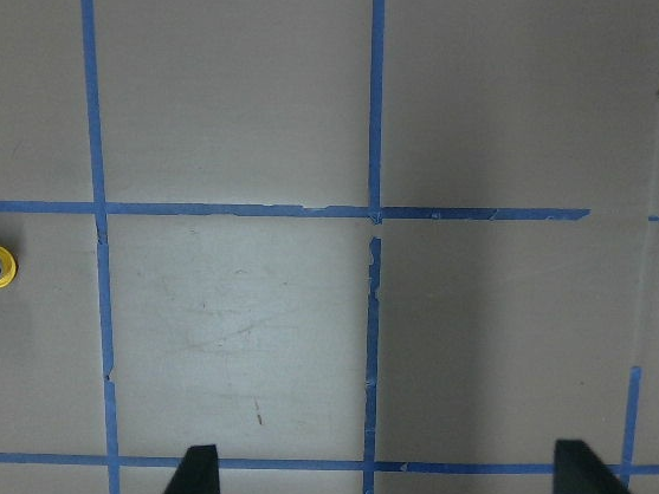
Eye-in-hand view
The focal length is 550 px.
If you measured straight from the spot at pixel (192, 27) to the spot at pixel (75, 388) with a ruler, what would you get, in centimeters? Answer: 34.0
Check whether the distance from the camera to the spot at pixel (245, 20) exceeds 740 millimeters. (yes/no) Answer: No.
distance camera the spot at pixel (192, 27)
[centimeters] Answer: 46.2
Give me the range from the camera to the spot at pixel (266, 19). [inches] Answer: 18.1
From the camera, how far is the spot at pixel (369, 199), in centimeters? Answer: 47.8
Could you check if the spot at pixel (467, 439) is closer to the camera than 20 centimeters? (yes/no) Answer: No.
